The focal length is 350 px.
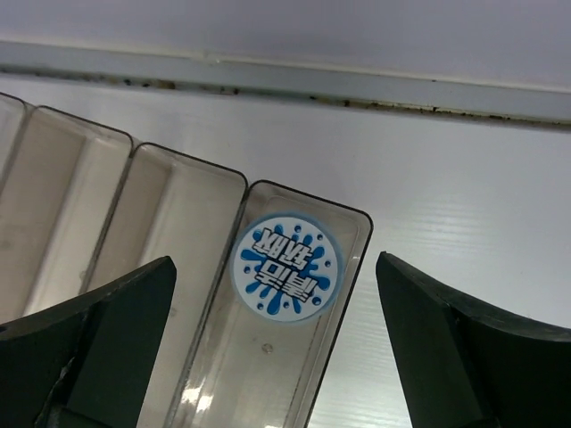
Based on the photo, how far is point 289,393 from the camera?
26.0 cm

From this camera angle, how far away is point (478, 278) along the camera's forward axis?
25.2cm

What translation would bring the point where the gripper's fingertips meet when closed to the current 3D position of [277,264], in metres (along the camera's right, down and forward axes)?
(0.000, 0.007, 0.047)

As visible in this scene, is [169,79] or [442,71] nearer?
[442,71]

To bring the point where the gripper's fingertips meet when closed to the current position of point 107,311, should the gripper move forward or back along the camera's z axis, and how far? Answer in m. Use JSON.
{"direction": "back", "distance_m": 0.056}

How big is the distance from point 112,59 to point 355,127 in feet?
0.716

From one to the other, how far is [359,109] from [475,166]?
9.6 centimetres

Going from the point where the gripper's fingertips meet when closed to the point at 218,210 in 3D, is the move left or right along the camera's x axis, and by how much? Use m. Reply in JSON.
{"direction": "left", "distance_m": 0.048}

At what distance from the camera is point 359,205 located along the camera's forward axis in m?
0.265

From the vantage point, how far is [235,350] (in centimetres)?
26.5

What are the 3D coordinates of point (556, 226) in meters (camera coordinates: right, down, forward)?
(0.193, 0.007, 0.250)

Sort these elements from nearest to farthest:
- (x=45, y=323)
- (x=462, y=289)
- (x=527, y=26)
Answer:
1. (x=45, y=323)
2. (x=527, y=26)
3. (x=462, y=289)

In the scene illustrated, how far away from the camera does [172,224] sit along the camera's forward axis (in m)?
0.276

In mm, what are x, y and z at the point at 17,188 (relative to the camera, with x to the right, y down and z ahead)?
(-224, -23, 290)

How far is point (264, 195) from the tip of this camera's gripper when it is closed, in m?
0.068

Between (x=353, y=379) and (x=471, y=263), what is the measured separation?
0.395 ft

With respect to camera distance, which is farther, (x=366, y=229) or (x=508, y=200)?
(x=508, y=200)

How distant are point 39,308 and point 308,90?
280 mm

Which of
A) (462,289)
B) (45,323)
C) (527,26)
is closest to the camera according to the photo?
(45,323)

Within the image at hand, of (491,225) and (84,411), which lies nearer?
(84,411)

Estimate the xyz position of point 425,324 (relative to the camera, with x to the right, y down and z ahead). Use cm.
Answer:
(3.8, 3.0, 9.7)

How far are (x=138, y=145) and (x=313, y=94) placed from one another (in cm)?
14.5

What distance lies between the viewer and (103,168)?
284 mm

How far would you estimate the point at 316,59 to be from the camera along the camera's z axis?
279 mm

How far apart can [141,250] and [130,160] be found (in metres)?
0.073

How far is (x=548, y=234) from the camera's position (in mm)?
250

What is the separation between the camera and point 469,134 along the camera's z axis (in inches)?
10.25
